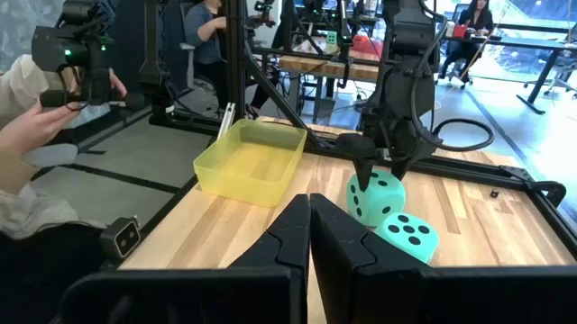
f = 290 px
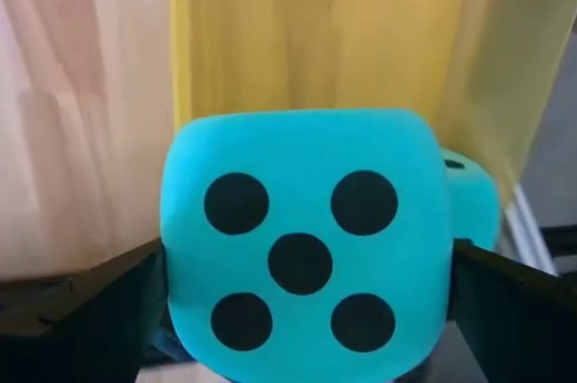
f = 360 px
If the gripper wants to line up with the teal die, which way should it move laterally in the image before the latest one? right
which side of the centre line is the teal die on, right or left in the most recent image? left
